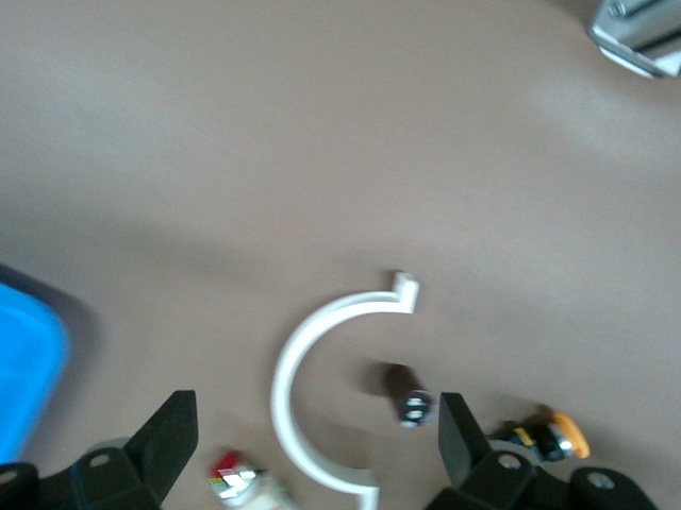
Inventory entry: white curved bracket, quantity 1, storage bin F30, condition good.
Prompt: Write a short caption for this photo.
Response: Gripper above scattered small objects

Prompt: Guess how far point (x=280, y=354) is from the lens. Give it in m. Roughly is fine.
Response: 0.32 meters

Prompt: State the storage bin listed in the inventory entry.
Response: Bin F30

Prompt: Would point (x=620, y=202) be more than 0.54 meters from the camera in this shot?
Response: no

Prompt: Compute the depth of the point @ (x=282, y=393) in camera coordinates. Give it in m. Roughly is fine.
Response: 0.31 meters

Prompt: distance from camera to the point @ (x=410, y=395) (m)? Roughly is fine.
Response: 0.29 meters

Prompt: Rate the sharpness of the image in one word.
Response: Soft

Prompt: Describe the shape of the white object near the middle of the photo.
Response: It is a C-shaped arc with a small flared tab at its upper end.

